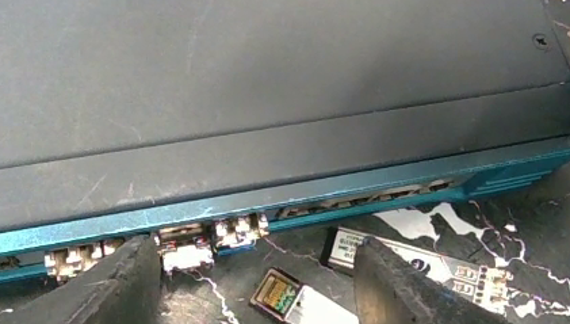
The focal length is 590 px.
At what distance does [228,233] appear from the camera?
16.0 cm

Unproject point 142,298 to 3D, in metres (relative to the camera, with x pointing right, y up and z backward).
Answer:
(-0.033, -0.031, -0.132)

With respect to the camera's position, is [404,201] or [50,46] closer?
[50,46]

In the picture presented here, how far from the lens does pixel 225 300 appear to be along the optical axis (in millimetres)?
180

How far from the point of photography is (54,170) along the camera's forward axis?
0.464 ft

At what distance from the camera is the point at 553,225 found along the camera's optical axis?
8.26 inches

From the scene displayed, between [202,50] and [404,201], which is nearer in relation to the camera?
[202,50]

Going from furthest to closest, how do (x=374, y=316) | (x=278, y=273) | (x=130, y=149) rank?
(x=278, y=273) > (x=130, y=149) > (x=374, y=316)

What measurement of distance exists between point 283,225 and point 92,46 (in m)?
0.08

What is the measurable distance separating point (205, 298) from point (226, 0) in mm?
89

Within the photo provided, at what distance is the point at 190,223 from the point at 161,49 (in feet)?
0.16

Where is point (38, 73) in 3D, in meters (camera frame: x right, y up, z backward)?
(-0.064, 0.023, -0.150)

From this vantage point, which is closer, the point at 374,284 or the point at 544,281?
the point at 374,284

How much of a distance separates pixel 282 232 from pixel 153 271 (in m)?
0.06

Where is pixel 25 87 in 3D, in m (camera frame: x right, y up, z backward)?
(-0.067, 0.019, -0.148)

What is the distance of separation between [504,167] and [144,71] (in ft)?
0.35

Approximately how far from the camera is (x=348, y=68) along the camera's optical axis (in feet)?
0.55

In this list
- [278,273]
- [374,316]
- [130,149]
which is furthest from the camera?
[278,273]

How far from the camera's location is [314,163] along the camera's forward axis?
0.15 meters

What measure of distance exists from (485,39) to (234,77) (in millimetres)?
78

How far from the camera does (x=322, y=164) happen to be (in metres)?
0.15

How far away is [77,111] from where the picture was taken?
0.15 meters

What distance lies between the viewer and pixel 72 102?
149 mm
